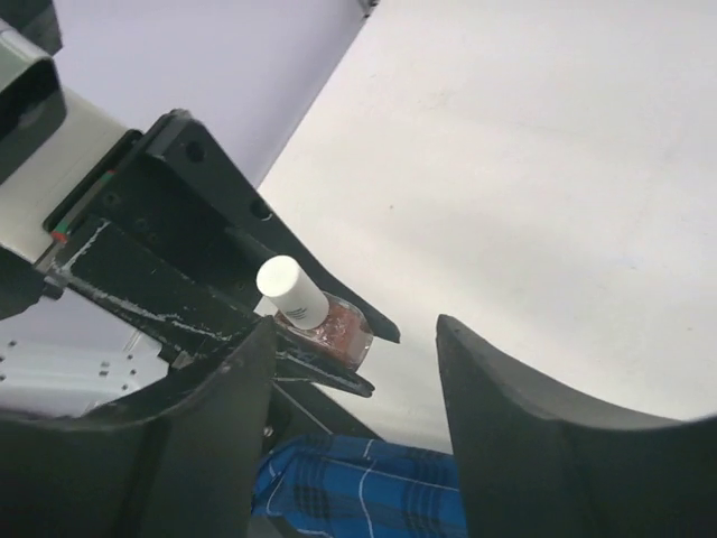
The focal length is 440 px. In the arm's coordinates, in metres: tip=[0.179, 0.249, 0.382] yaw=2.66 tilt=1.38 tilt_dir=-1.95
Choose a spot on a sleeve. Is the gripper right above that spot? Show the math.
Sleeve: pixel (371, 488)
Where the gripper would land: (532, 438)
Error right in the picture: about -0.154 m
Error up in the picture: about -0.044 m
Picture right, in the arm's axes = (cos(yaw), sin(yaw)) = (cos(2.66), sin(2.66)) = (-0.886, 0.463)
Picture up, in the arm's axes = (-sin(yaw), cos(yaw)) = (-0.463, -0.886)
Move = error right * picture right + error up * picture up = -0.154 * (-0.886, 0.463) + (-0.044) * (-0.463, -0.886) = (0.157, -0.032) m
Goal = tip + move = (0.179, 0.249) + (0.157, -0.032) = (0.336, 0.217) m
Distance to move = sqrt(0.157^2 + (-0.032)^2) = 0.160 m
Lined up (within 0.02 m)? 0.160 >= 0.02, so no
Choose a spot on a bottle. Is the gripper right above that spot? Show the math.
Bottle: pixel (334, 325)
Where the gripper would land: (532, 438)
Error right in the picture: about -0.017 m
Error up in the picture: about 0.008 m
Picture right, in the arm's axes = (cos(yaw), sin(yaw)) = (cos(2.66), sin(2.66)) = (-0.886, 0.463)
Picture up, in the arm's axes = (-sin(yaw), cos(yaw)) = (-0.463, -0.886)
Move = error right * picture right + error up * picture up = -0.017 * (-0.886, 0.463) + 0.008 * (-0.463, -0.886) = (0.011, -0.015) m
Goal = tip + move = (0.179, 0.249) + (0.011, -0.015) = (0.190, 0.234) m
Distance to move = sqrt(0.011^2 + (-0.015)^2) = 0.019 m
Lined up (within 0.02 m)? 0.019 < 0.02, so yes
